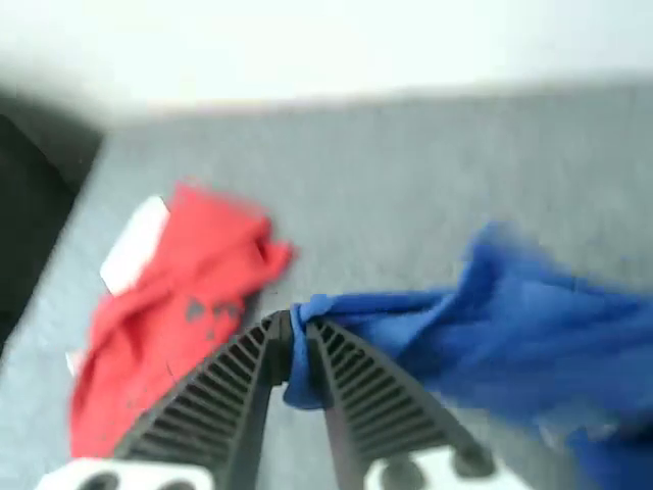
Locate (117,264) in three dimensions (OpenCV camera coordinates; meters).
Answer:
(-0.207, 0.019, 0.462)

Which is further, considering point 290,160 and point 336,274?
point 290,160

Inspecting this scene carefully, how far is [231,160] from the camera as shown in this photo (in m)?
0.522

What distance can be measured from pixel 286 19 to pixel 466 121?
0.677ft

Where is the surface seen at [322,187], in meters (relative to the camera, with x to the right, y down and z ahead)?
(-0.002, -0.060, 0.469)

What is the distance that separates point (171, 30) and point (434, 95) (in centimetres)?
28.9

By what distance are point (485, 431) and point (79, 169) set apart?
0.744 meters

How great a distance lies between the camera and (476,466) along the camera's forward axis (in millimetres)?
74

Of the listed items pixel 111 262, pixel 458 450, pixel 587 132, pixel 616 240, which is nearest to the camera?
pixel 458 450

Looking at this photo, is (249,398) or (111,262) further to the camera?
(111,262)

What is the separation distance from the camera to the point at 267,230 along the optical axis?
0.452 m

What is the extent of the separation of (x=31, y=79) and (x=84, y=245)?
26.6cm

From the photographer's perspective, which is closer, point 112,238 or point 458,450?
point 458,450

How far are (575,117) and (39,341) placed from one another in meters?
0.566

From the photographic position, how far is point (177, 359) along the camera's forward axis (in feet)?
1.211

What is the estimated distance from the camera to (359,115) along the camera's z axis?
50.2 centimetres

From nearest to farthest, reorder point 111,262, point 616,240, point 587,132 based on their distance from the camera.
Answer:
point 616,240 → point 587,132 → point 111,262

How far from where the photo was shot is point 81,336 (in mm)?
455

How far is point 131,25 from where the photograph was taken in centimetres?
49.9

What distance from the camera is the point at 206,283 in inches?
15.70

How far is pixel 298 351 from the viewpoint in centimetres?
12.4

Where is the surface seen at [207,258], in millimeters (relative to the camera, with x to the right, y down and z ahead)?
(-103, 12, 405)

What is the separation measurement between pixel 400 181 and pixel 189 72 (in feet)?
0.942
